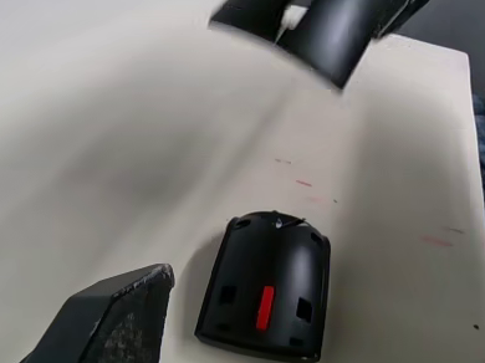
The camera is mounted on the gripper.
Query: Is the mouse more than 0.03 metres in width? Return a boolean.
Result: true
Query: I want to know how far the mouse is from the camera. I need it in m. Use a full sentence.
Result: The depth of the mouse is 0.216 metres.
